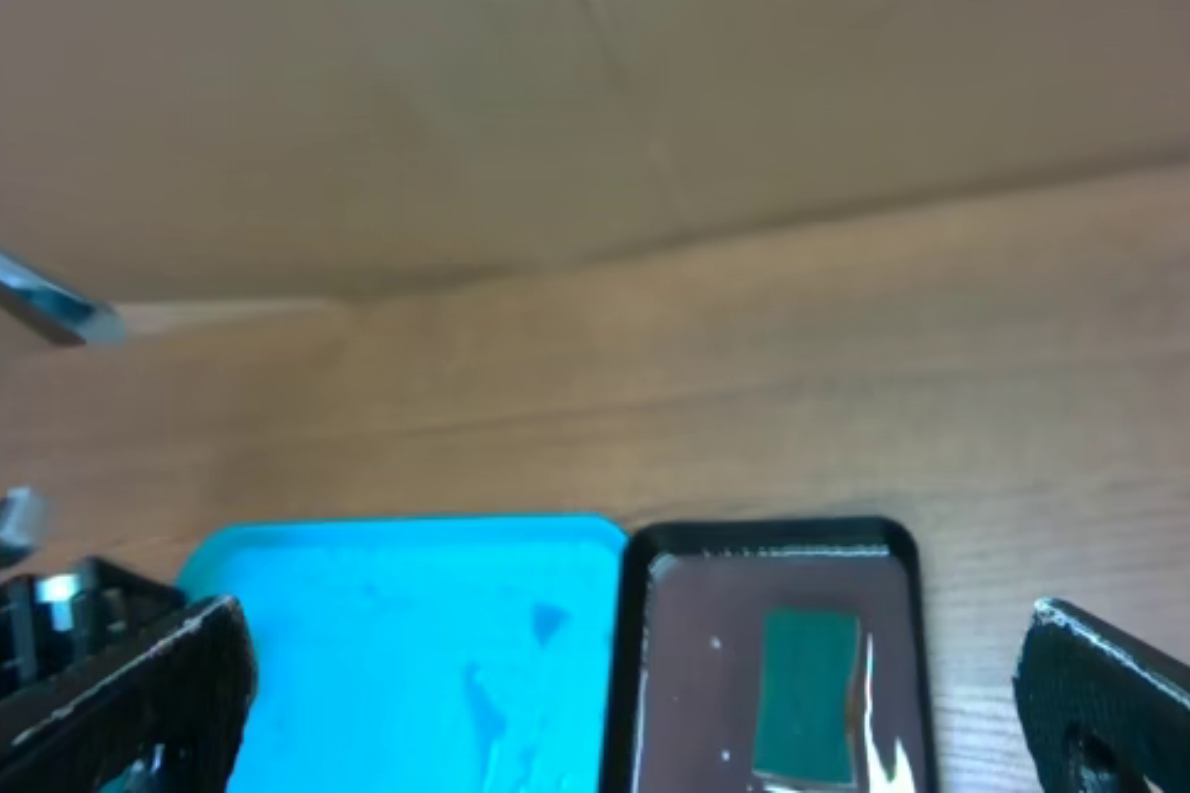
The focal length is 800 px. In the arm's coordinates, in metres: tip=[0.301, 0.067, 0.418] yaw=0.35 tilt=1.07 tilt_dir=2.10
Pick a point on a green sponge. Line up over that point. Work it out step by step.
Green sponge: pixel (811, 636)
Where the gripper would land: below the image
Gap right in the image ≈ -0.019 m
Gap up in the image ≈ 0.107 m
Image right, in the arm's axes = (cos(yaw), sin(yaw)) = (cos(0.35), sin(0.35)) = (0.939, 0.343)
Image up, in the arm's axes = (-sin(yaw), cos(yaw)) = (-0.343, 0.939)
Move = gap right × image right + gap up × image up = -0.019 × (0.939, 0.343) + 0.107 × (-0.343, 0.939) = (-0.055, 0.094) m
Goal = tip + move = (0.301, 0.067) + (-0.055, 0.094) = (0.246, 0.161) m
Length of the move = √((-0.055)² + 0.094²) = 0.109 m
Already lined up (within 0.02 m)? 0.109 ≥ 0.02, so no
